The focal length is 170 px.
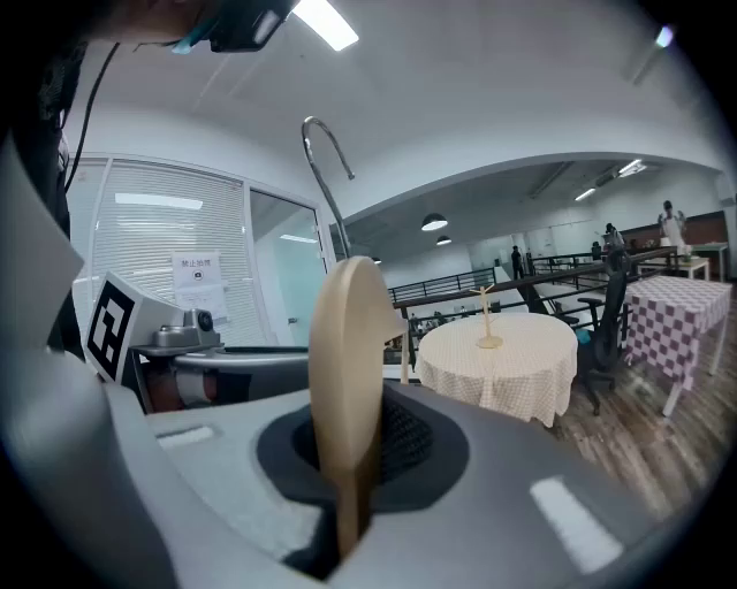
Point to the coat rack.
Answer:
[487, 314]

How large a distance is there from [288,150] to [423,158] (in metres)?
1.570

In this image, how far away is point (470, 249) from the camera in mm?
6651

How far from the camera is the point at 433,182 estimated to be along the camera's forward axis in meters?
1.585

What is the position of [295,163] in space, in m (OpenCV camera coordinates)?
(-0.884, -1.557, 1.693)

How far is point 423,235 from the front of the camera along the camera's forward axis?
22.468ft

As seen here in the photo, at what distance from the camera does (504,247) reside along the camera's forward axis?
6.010 metres

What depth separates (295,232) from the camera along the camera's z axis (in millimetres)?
1799

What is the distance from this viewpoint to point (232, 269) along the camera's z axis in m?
1.101

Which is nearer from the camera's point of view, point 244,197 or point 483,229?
point 244,197

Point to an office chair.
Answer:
[605,335]

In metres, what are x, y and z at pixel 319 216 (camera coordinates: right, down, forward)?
(-0.617, -0.957, 1.996)

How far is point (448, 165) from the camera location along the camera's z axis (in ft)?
4.892

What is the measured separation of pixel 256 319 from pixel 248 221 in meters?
0.815

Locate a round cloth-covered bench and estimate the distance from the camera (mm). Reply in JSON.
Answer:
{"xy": [496, 362], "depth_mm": 725}

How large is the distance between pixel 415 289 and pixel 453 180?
6351 millimetres

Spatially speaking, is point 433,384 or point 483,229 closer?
point 433,384

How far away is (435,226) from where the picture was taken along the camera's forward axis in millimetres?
3255

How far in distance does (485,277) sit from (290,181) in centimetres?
750.0

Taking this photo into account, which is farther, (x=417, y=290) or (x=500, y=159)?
(x=417, y=290)

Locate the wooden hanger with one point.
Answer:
(349, 369)
